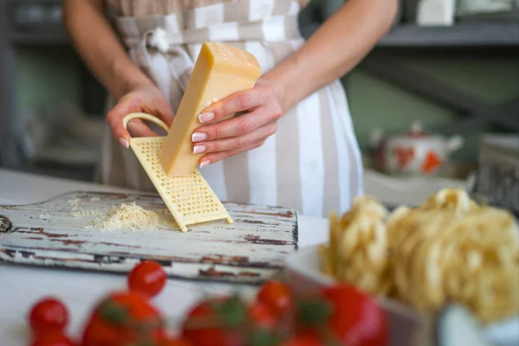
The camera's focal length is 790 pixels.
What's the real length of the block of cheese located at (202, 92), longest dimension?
15.4 centimetres.

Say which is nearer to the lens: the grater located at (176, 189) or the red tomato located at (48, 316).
The red tomato.

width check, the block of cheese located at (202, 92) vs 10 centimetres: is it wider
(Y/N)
N.

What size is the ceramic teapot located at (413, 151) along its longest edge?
19.7 centimetres.

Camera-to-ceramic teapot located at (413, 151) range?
184.2 centimetres.

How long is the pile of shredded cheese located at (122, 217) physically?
12.2 centimetres.

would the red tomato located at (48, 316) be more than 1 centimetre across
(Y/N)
Y.

